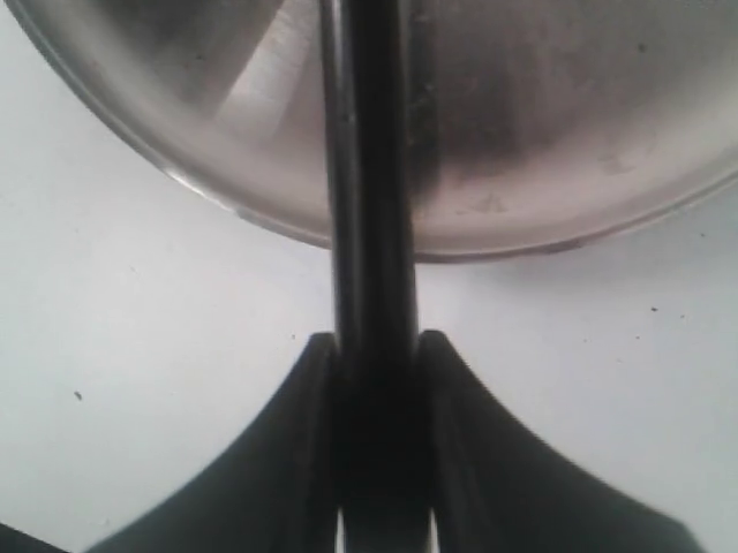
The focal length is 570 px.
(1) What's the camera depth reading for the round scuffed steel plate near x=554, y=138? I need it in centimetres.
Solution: Around 15.6 centimetres
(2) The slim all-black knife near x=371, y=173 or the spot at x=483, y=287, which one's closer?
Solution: The slim all-black knife near x=371, y=173
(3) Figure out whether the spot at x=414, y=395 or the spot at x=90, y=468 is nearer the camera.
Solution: The spot at x=414, y=395
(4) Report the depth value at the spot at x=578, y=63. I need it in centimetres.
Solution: Around 15.1 centimetres
